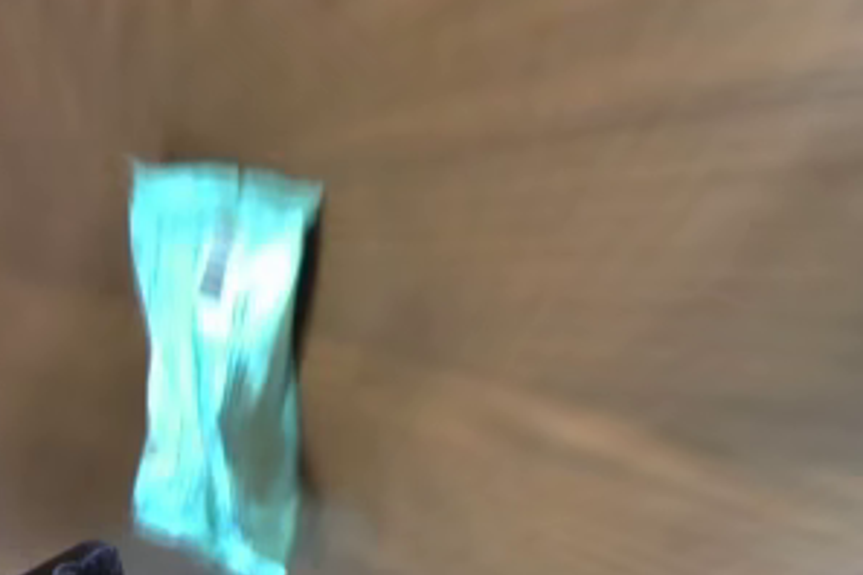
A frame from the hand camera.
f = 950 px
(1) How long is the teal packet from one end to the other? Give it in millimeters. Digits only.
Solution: 142
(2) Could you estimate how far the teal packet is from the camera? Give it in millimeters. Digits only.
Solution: 323
